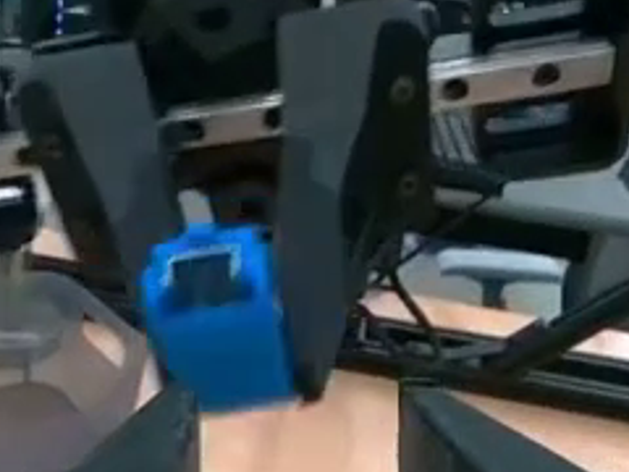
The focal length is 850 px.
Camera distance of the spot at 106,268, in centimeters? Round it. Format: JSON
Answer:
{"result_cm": 20}
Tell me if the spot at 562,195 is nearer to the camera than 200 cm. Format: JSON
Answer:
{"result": true}
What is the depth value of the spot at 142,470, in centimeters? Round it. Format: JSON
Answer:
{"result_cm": 8}
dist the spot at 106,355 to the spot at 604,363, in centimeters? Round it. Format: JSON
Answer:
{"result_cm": 41}
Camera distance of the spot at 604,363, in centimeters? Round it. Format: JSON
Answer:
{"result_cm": 71}
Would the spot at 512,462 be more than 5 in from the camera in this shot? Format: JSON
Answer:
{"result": false}
